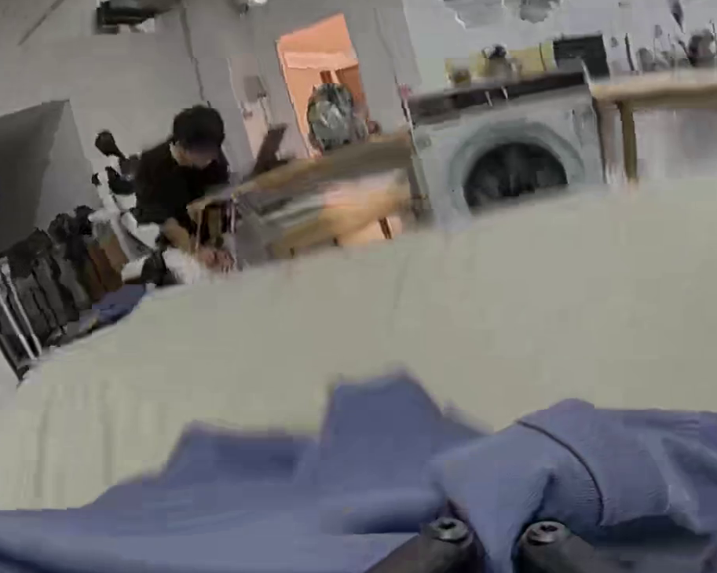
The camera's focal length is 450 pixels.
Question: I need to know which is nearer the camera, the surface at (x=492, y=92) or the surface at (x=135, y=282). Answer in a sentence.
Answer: Of the surface at (x=492, y=92) and the surface at (x=135, y=282), the lower depth value goes to the surface at (x=492, y=92).

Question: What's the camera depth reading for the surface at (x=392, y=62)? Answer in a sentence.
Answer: The z-distance from the camera to the surface at (x=392, y=62) is 5.92 m.

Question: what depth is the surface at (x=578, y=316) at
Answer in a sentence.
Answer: The surface at (x=578, y=316) sits 0.44 m from the camera.

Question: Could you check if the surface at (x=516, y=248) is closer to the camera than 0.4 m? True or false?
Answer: false

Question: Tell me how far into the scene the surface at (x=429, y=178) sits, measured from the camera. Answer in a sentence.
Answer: The image puts the surface at (x=429, y=178) at a depth of 1.46 m.

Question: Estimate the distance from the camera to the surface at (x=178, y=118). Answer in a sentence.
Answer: The image puts the surface at (x=178, y=118) at a depth of 1.72 m.

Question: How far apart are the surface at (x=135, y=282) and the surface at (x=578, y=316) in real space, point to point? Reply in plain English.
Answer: Straight-line distance, the surface at (x=135, y=282) to the surface at (x=578, y=316): 4.13 m.

